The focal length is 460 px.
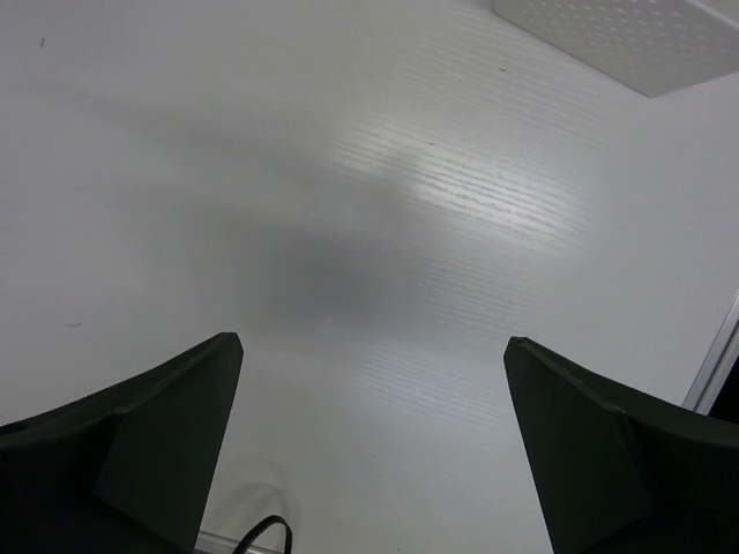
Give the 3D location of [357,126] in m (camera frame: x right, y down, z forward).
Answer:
(-0.013, -0.101, 0.294)

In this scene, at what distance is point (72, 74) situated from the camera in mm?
291

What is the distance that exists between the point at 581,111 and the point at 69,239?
0.356m

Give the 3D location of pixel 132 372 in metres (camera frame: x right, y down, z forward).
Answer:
(-0.183, 0.067, 0.336)

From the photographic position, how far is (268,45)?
284mm

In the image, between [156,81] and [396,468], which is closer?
[156,81]

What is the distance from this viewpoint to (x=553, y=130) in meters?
0.291

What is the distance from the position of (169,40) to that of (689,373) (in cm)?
42.1

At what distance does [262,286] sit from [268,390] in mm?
79

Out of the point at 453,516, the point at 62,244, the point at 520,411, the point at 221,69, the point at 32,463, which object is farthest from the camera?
the point at 453,516

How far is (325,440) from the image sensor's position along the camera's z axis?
0.343 meters

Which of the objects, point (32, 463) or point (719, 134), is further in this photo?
point (719, 134)

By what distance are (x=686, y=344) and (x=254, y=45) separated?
0.356 metres

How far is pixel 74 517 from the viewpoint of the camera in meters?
0.069

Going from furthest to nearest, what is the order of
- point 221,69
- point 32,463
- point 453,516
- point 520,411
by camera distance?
1. point 453,516
2. point 221,69
3. point 520,411
4. point 32,463

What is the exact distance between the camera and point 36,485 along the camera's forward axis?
0.061 metres

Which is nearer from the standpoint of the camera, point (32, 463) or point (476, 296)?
point (32, 463)

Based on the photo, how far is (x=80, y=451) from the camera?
0.070 m

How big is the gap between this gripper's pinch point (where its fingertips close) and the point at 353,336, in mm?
177

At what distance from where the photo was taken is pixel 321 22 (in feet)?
0.920

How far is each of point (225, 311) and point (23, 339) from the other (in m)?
0.156

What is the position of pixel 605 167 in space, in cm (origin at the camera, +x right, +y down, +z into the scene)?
(14.9, -7.5, 29.5)

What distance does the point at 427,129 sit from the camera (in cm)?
29.3

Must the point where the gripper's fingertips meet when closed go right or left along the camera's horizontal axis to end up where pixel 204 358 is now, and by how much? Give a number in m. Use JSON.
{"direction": "left", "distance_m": 0.043}

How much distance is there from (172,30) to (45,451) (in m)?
0.299

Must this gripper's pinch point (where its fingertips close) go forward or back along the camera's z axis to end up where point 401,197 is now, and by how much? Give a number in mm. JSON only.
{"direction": "forward", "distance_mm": 154}

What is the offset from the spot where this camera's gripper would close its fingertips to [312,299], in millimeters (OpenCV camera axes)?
(-43, -10, 171)
